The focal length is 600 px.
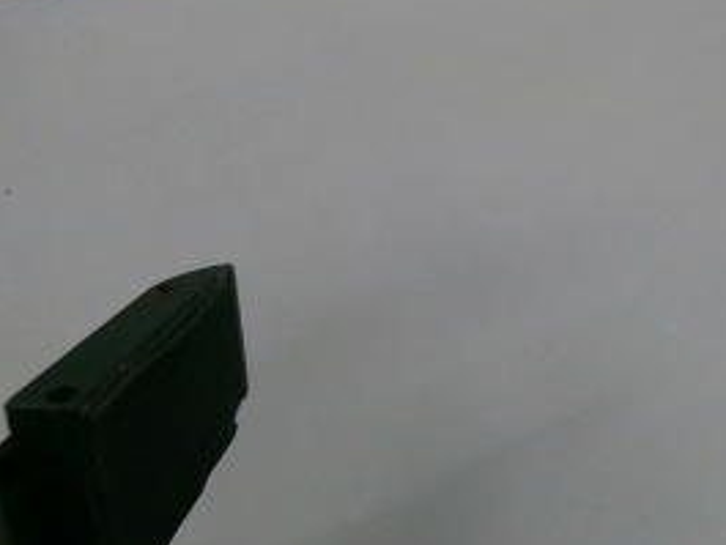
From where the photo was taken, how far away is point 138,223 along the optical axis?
8.62 inches

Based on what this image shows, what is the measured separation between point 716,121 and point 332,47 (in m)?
0.177

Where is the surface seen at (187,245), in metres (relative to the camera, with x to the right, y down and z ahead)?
(-0.058, -0.009, 0.209)

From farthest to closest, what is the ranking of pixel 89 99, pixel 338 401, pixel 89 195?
1. pixel 89 99
2. pixel 89 195
3. pixel 338 401

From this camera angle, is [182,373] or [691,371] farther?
[691,371]

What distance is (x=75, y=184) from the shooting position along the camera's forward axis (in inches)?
9.33

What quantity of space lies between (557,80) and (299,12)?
0.477 feet

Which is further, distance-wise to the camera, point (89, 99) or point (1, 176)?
point (89, 99)

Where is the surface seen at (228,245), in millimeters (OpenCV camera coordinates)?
(-44, -9, 206)

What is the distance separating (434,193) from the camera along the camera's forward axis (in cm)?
21.2

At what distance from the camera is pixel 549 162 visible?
0.216 m

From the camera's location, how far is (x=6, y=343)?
19.0cm

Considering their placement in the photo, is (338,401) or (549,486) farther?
(338,401)

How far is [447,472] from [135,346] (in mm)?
96

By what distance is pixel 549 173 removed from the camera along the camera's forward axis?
211mm

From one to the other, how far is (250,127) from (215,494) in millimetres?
152

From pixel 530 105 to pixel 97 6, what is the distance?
0.249m

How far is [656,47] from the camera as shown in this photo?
0.261m

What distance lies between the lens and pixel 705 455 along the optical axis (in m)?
0.137

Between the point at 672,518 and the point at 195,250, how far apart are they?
161 mm

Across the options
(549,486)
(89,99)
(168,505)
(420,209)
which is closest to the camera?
(168,505)

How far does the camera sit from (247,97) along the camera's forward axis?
266 mm

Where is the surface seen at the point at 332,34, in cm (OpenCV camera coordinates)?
(-1.4, -11.9, 29.6)
